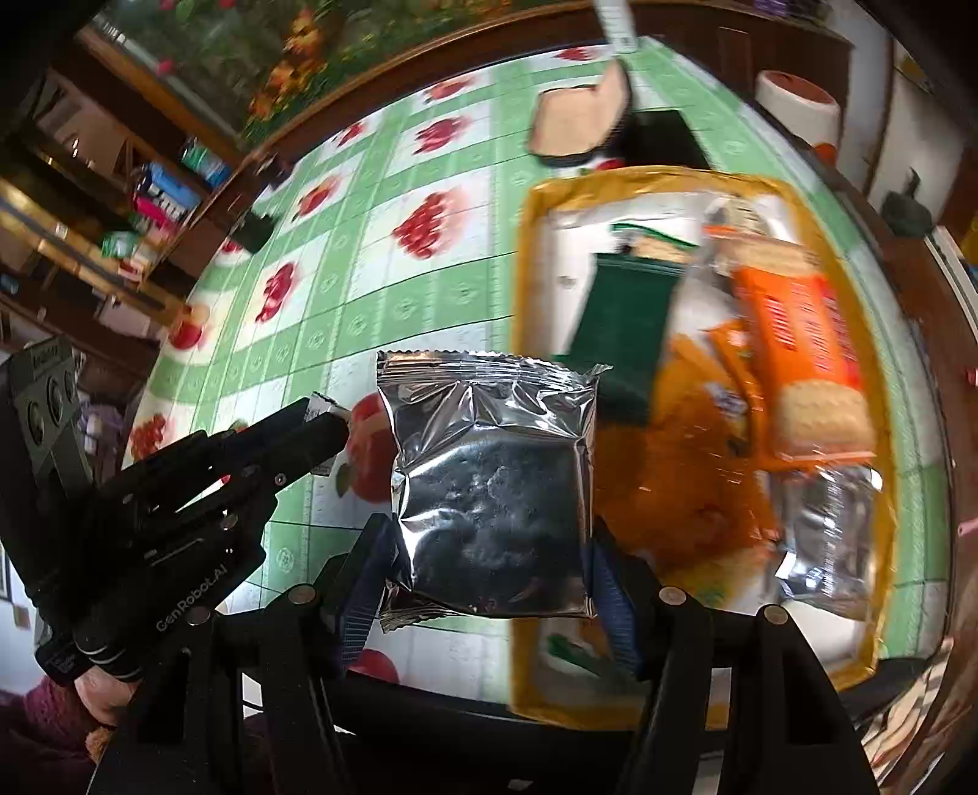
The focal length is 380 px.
Q1. Suppose the orange biscuit pack and the dark green packet at (623, 318) were shifted, keeping their distances from the camera, so it looked straight through both. Which would be in front, the orange biscuit pack or the dark green packet at (623, 318)?
A1. the orange biscuit pack

Q2. As the camera sees it, on which side, right or left, is the silver foil packet at (489, 488) free to be touched without a sideways swipe also catching the orange biscuit pack?
A2. left

Q3. Which edge of the photo, left or right, is the orange biscuit pack farther from?
A3. left

